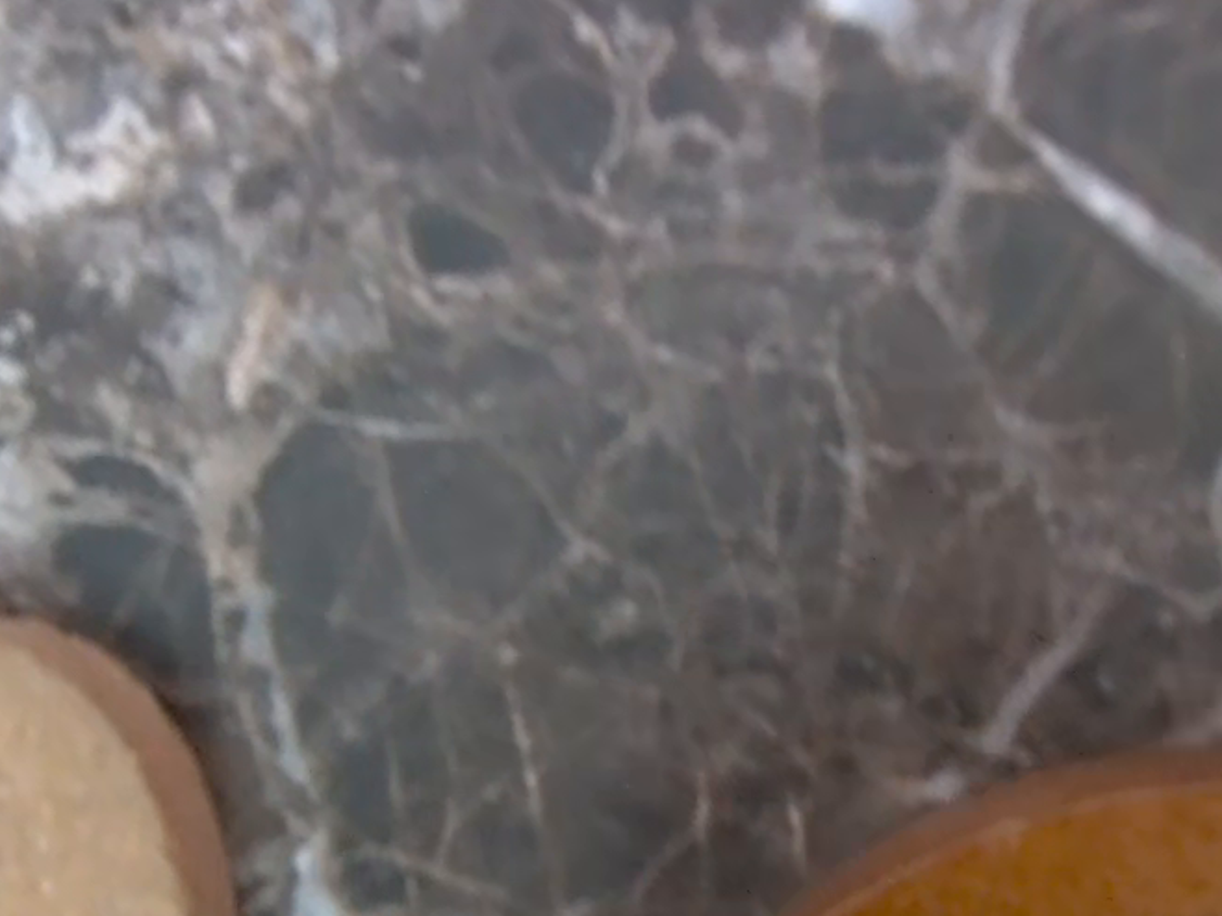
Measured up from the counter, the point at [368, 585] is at 0.0 inches.
